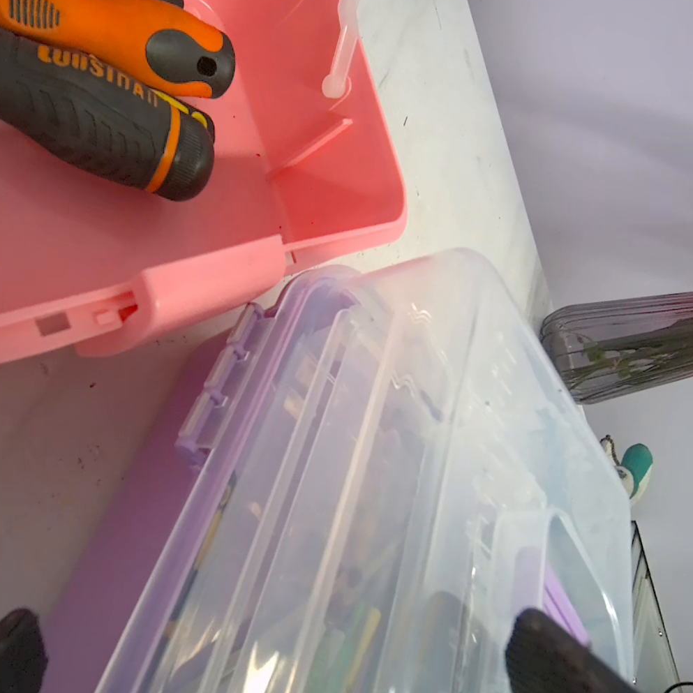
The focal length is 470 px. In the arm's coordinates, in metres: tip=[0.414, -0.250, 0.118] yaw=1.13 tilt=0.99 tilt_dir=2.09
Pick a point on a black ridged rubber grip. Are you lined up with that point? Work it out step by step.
Black ridged rubber grip: pixel (99, 118)
Going straight down, the gripper lands at: (102, 585)
Gap right in the image ≈ -0.031 m
Gap up in the image ≈ 0.143 m
Image right, in the arm's axes = (cos(yaw), sin(yaw)) = (cos(1.13), sin(1.13)) = (0.427, 0.904)
Image up, in the arm's axes = (-sin(yaw), cos(yaw)) = (-0.904, 0.427)
Move = gap right × image right + gap up × image up = -0.031 × (0.427, 0.904) + 0.143 × (-0.904, 0.427) = (-0.143, 0.033) m
New position = tip + move = (0.414, -0.250) + (-0.143, 0.033) = (0.271, -0.217) m
Distance to move = √((-0.143)² + 0.033²) = 0.147 m
Lined up (within 0.02 m)? 0.147 ≥ 0.02, so no
